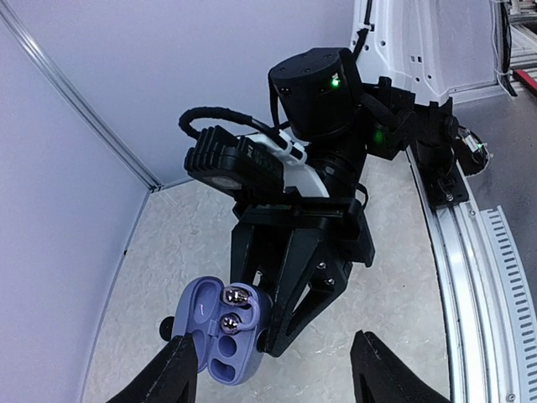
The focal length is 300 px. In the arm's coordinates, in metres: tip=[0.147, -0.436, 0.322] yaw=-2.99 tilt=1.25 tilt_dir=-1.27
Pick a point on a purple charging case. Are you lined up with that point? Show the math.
Purple charging case: at (232, 357)
Spot straight below the gripper: (376, 397)
Offset right in the picture ~ -0.048 m
Offset up in the picture ~ 0.012 m
Picture right, in the arm's axes = (cos(yaw), sin(yaw)) = (cos(-2.99), sin(-2.99)) = (-0.989, -0.151)
Picture up, in the arm's axes = (-sin(yaw), cos(yaw)) = (0.151, -0.989)
Move = offset right * picture right + offset up * picture up = -0.048 * (-0.989, -0.151) + 0.012 * (0.151, -0.989) = (0.049, -0.005) m
Goal = tip + move = (0.147, -0.436) + (0.049, -0.005) = (0.196, -0.441) m
Length of the move = sqrt(0.049**2 + (-0.005)**2) = 0.049 m
Lined up (within 0.02 m)? 0.049 >= 0.02, so no
